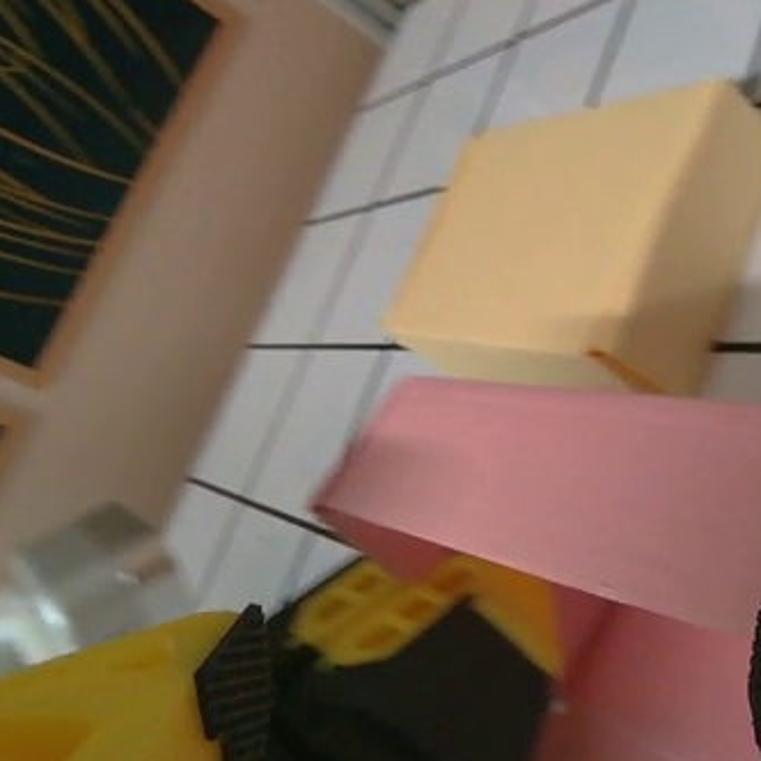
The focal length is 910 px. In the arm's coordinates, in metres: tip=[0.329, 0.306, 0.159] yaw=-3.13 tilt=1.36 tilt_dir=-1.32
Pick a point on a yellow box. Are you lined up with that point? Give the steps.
Yellow box: pixel (583, 232)
Where the gripper would land if it went straight down: right of the image
Error right in the image ≈ -0.060 m
Error up in the image ≈ 0.200 m
Image right, in the arm's axes = (cos(yaw), sin(yaw)) = (cos(-3.13), sin(-3.13)) = (-1.000, -0.012)
Image up, in the arm's axes = (-sin(yaw), cos(yaw)) = (0.012, -1.000)
Move = error right × image right + error up × image up = -0.060 × (-1.000, -0.012) + 0.200 × (0.012, -1.000) = (0.062, -0.199) m
Goal = tip + move = (0.329, 0.306) + (0.062, -0.199) = (0.391, 0.107) m
Distance to move = √(0.062² + (-0.199)²) = 0.208 m
Lined up (within 0.02 m)? 0.208 ≥ 0.02, so no
